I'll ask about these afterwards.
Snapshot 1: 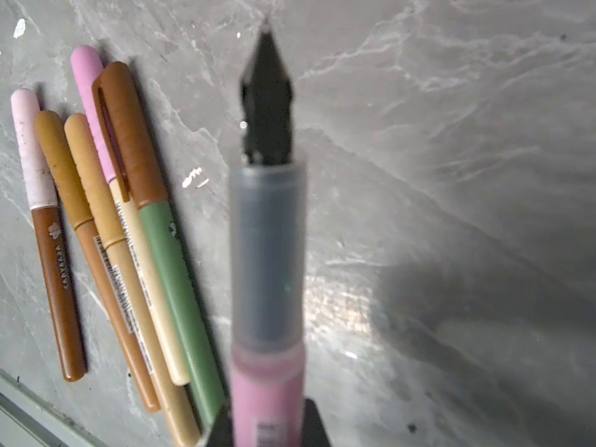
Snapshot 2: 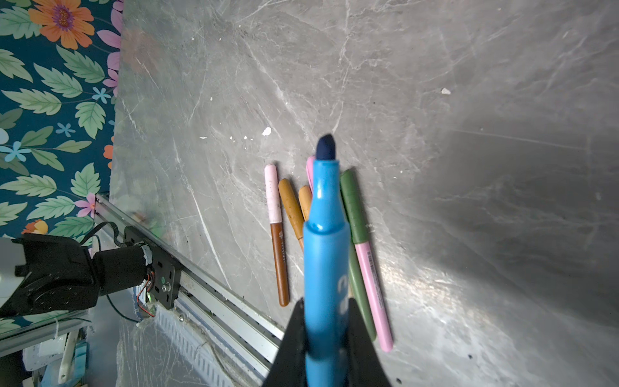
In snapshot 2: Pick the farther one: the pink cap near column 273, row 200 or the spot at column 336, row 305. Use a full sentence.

Measured from the camera, the farther of the pink cap near column 273, row 200 and the spot at column 336, row 305 is the pink cap near column 273, row 200.

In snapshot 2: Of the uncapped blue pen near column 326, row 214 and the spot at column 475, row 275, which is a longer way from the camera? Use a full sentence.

Of the uncapped blue pen near column 326, row 214 and the spot at column 475, row 275, the one sitting further away is the spot at column 475, row 275.

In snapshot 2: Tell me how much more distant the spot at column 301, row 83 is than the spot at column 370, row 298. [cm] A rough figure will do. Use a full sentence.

The depth of the spot at column 301, row 83 exceeds that of the spot at column 370, row 298 by 5 centimeters.

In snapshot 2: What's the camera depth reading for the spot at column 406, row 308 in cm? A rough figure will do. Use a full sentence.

The range from the camera to the spot at column 406, row 308 is 17 centimeters.

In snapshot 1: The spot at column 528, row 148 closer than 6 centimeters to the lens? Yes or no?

No.

